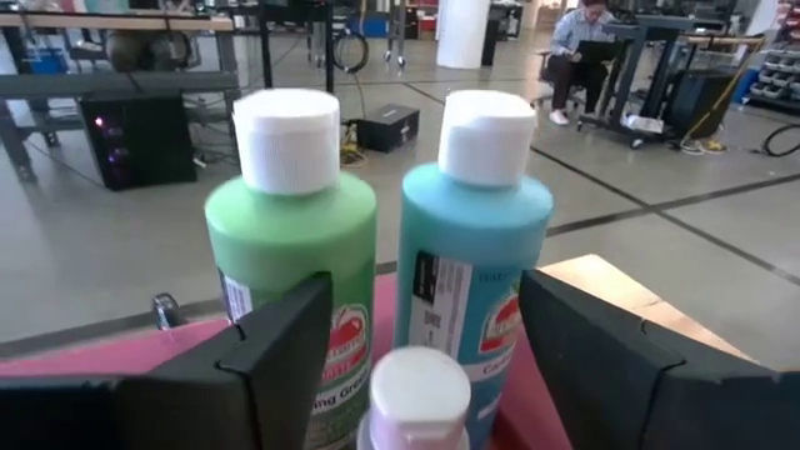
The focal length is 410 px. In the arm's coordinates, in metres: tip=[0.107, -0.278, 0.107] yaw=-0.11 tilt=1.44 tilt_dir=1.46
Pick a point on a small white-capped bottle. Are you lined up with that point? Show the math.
Small white-capped bottle: at (419, 394)
Spot straight below the gripper: (433, 345)
Offset right in the picture ≈ -0.004 m
Offset up in the picture ≈ -0.016 m
Picture right, in the arm's axes = (cos(yaw), sin(yaw)) = (cos(-0.11), sin(-0.11)) = (0.994, -0.110)
Picture up, in the arm's axes = (-sin(yaw), cos(yaw)) = (0.110, 0.994)
Move = offset right × picture right + offset up × picture up = -0.004 × (0.994, -0.110) + (-0.016) × (0.110, 0.994) = (-0.006, -0.015) m
Target = tip + move = (0.107, -0.278) + (-0.006, -0.015) = (0.101, -0.293) m
Length of the move = √((-0.006)² + (-0.015)²) = 0.016 m
Lined up (within 0.02 m)? 0.016 < 0.02, so yes
